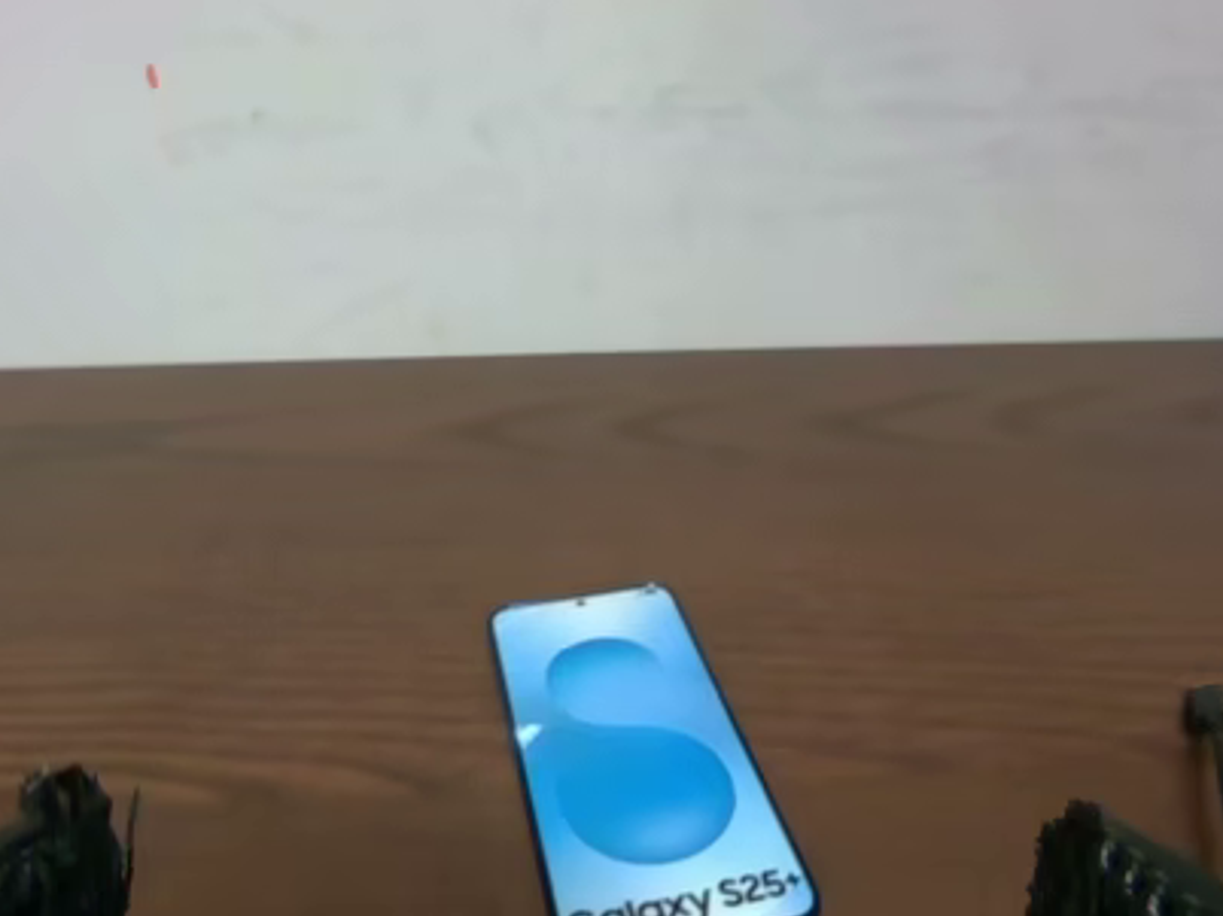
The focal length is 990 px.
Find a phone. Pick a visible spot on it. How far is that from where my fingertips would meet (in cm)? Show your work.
Where the fingertips would meet: pixel (566, 865), depth ≈ 9.5 cm
Phone: pixel (673, 865), depth ≈ 28.6 cm
Ahead = object depth - fingertip depth = 28.6 - 9.5 = 19.1 cm
Right of the fingertips ≈ 2.9 cm
Down from the fingertips ≈ 6.8 cm
Straight-line distance = √(ahead² + right² + down²) = √(19.1² + 2.9² + 6.8²) = 20.5 cm
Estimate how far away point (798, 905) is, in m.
0.28
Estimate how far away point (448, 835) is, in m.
0.31
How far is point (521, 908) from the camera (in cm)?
28.6
